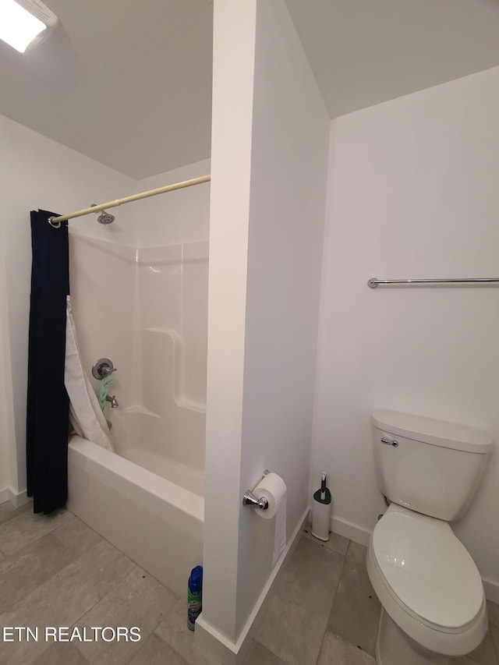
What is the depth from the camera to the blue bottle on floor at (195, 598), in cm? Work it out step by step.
Edge pixels: (195, 566), (193, 631)
Actual size parallel to the image plane ≈ 25.0 cm
Size in pixels = √((195 − 193)² + (631 − 566)²) = 65 px
Focal length ≈ 250 px
Distance from the camera = focal length × actual size ÷ size in pixels = 250 × 25.0 ÷ 65 = 96.2 cm
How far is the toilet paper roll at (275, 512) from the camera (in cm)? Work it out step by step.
Edge pixels: (272, 472), (272, 565)
Actual size parallel to the image plane ≈ 32.2 cm
Size in pixels = 565 − 472 = 93 px
Distance from the camera = focal length × actual size ÷ size in pixels = 250 × 32.2 ÷ 93 = 86.6 cm
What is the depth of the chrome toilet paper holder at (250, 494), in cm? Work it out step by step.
Edge pixels: (265, 470), (264, 510)
Actual size parallel to the image plane ≈ 12.9 cm
Size in pixels = √((265 − 264)² + (510 − 470)²) = 40 px
Distance from the camera = focal length × actual size ÷ size in pixels = 250 × 12.9 ÷ 40 = 80.6 cm
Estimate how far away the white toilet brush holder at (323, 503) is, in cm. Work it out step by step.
Edge pixels: (323, 473), (319, 540)
Actual size parallel to the image plane ≈ 37.5 cm
Size in pixels = √((323 − 319)² + (540 − 473)²) = 67 px
Distance from the camera = focal length × actual size ÷ size in pixels = 250 × 37.5 ÷ 67 = 139.9 cm
